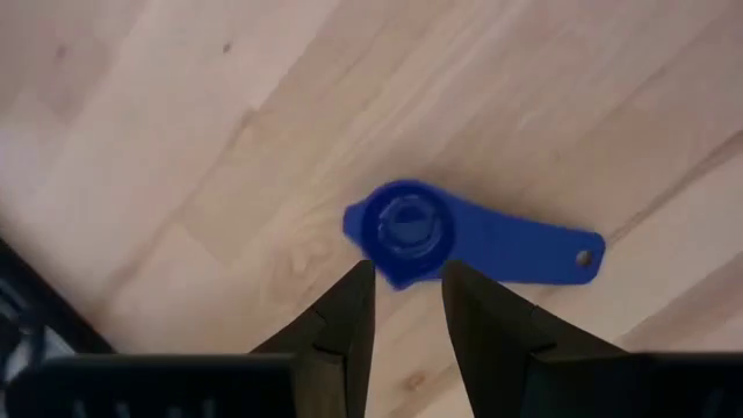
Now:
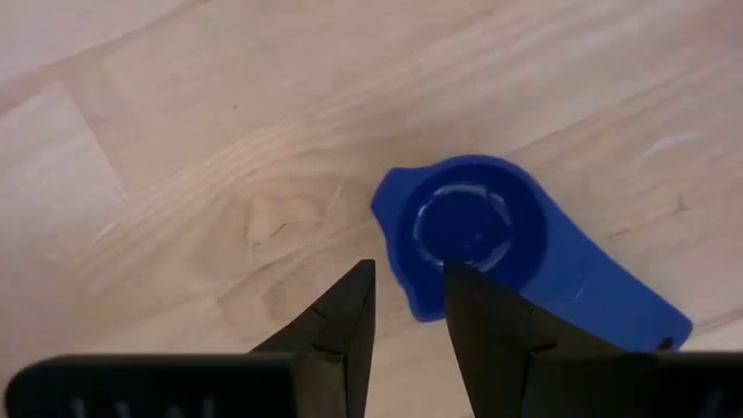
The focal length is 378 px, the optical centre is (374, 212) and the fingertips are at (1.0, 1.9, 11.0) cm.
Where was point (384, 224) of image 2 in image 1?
[352, 240]
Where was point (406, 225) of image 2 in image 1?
[370, 236]
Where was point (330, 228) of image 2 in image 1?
[336, 253]
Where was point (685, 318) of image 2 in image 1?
[598, 238]
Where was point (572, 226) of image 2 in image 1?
[475, 207]
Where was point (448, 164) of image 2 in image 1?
[376, 193]
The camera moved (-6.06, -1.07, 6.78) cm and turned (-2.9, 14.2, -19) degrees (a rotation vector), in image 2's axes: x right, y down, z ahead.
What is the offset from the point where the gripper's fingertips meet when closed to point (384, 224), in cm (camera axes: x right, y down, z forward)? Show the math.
In image 1: (352, 240)
Lens distortion: small
With the camera's turn undone = (352, 240) rotated by (2.9, -14.2, 19) degrees = (251, 197)
Parallax in x = 251 - 384 = -133 px
Pixels from centre = 251 - 374 = -123 px
Depth = (focal length * move right - pixels from centre * move ahead) / parallax = (378 * (-6.06) - (-123) * 6.78) / (-133) = (-2290.68 - (-833.94)) / (-133) = -1456.74 / (-133) = 11.0 cm
Right of the camera = (x - centre x) * depth / focal length = (384 - 374) * 11.0 / 378 = 0.3 cm
Down from the camera = (y - centre y) * depth / focal length = (224 - 212) * 11.0 / 378 = 0.3 cm
Offset = (right, down, depth) - fingertips = (0.3, 0.3, 11.0) - (1.0, 1.9, 11.0) = (-0.7, -1.6, 0.0) cm
If I closed now, would that point be between the fingertips? maybe
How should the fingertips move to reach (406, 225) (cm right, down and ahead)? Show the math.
In image 1: (370, 236)
Lens distortion: small
With the camera's turn undone = (370, 236) rotated by (2.9, -14.2, 19) degrees = (271, 199)
Parallax in x = 271 - 406 = -135 px
Pixels from centre = 271 - 374 = -103 px
Depth = (focal length * move right - pixels from centre * move ahead) / parallax = (378 * (-6.06) - (-103) * 6.78) / (-135) = (-2290.68 - (-698.34)) / (-135) = -1592.34 / (-135) = 11.8 cm
Right of the camera = (x - centre x) * depth / focal length = (406 - 374) * 11.8 / 378 = 1.0 cm
Down from the camera = (y - centre y) * depth / focal length = (225 - 212) * 11.8 / 378 = 0.4 cm
Offset = (right, down, depth) - fingertips = (1.0, 0.4, 11.8) - (1.0, 1.9, 11.0) = (0.0, -1.5, 0.8) cm
If I closed now, would that point be between the fingertips? maybe
